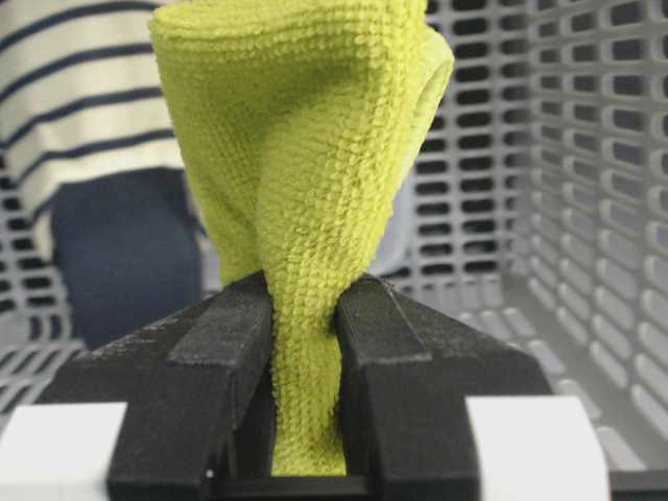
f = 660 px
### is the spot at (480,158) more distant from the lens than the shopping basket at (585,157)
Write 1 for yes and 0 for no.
1

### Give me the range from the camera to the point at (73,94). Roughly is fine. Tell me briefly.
About 28 cm.

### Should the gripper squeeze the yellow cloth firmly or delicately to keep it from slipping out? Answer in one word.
Firmly

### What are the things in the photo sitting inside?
A grey plastic basket with slotted sides

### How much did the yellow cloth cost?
I can't tell the cloth's price from the photo.

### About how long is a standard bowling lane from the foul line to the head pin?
About 18 metres (60 feet)

